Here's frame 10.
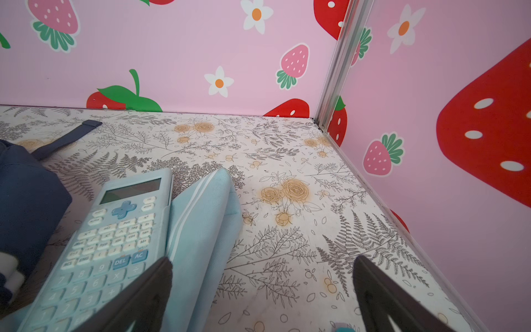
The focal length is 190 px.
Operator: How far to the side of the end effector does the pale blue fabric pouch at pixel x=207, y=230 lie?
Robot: 42mm left
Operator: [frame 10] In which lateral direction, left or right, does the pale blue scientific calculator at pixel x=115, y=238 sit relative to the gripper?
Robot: left
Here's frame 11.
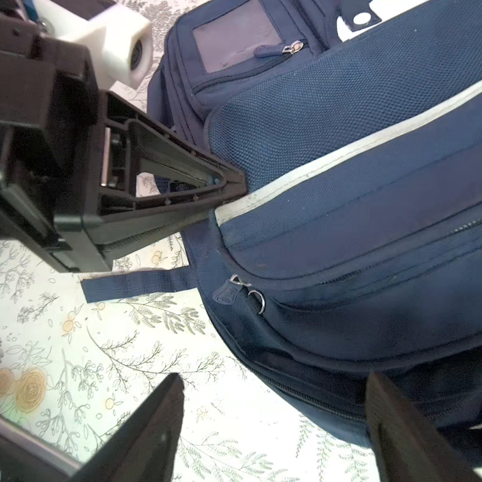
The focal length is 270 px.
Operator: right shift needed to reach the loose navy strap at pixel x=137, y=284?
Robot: nope
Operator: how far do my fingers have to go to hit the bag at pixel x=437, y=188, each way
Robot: 82mm right, 46mm up, 67mm forward
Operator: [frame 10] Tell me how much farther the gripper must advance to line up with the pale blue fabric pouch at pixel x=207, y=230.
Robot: roughly 47mm
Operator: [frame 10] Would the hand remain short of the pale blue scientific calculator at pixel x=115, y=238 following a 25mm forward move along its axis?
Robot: yep
